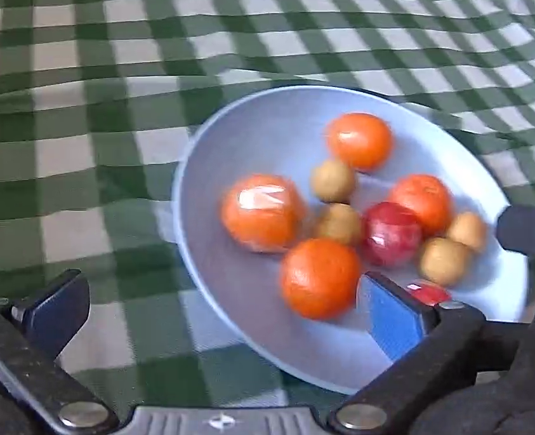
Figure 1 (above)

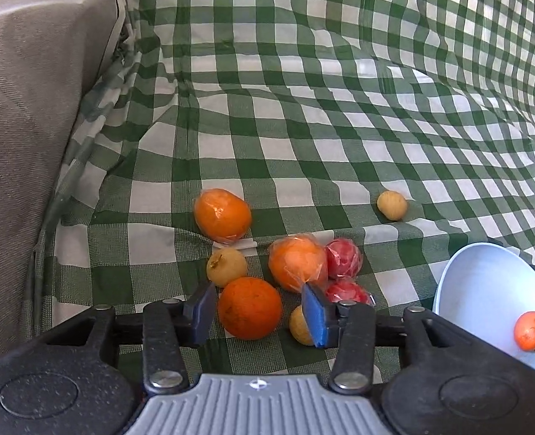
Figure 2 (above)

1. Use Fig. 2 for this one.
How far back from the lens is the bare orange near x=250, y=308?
0.170 m
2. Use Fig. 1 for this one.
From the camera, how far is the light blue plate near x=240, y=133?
0.267 m
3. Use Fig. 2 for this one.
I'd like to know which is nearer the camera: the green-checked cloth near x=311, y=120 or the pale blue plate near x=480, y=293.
the pale blue plate
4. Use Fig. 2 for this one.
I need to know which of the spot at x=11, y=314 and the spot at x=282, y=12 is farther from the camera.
the spot at x=282, y=12
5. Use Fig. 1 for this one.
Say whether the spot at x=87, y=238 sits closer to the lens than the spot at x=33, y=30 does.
yes
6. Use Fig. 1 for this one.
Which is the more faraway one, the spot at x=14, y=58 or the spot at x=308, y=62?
the spot at x=308, y=62
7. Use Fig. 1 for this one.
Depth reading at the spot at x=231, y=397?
0.194 m
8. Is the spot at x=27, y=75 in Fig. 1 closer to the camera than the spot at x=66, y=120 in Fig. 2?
no
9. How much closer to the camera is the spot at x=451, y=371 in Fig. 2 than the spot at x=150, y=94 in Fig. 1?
0.229 m
